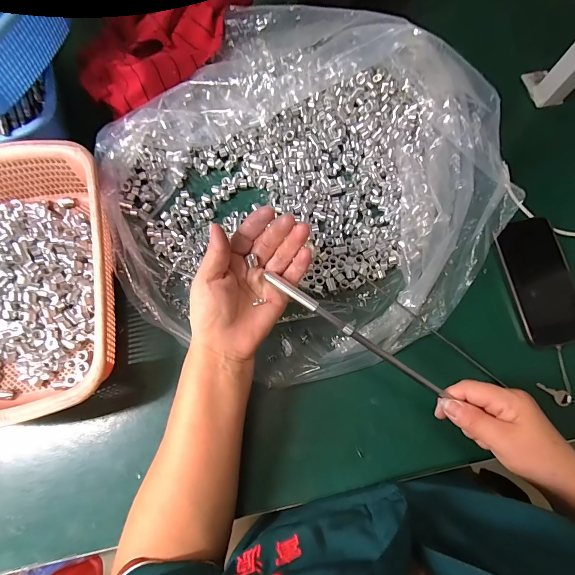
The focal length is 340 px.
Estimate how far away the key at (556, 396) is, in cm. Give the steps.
Edges: (538, 382), (566, 407)
Real span ~ 4.3 cm
Apparent span = sqrt((566 - 538)**2 + (407 - 382)**2) = 38 px
Distance from the camera = focal length * real span / apparent span = 340 * 4.3 / 38 = 38.5 cm
